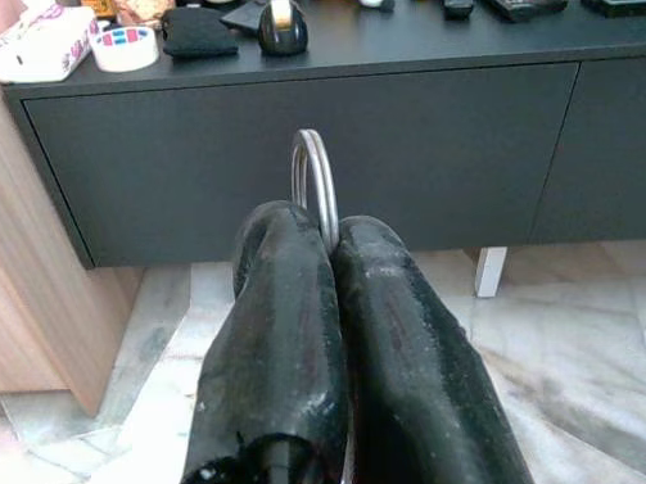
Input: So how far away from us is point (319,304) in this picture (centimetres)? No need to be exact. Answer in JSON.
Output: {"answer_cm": 6}
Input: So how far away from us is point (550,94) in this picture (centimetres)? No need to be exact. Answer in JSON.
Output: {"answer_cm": 75}
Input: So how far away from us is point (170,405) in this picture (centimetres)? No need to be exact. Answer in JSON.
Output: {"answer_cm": 95}
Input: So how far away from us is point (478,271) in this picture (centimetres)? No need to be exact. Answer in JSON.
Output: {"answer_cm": 110}
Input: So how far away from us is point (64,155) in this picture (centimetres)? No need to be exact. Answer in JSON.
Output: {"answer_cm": 76}
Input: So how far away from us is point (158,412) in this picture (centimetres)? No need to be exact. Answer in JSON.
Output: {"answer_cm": 93}
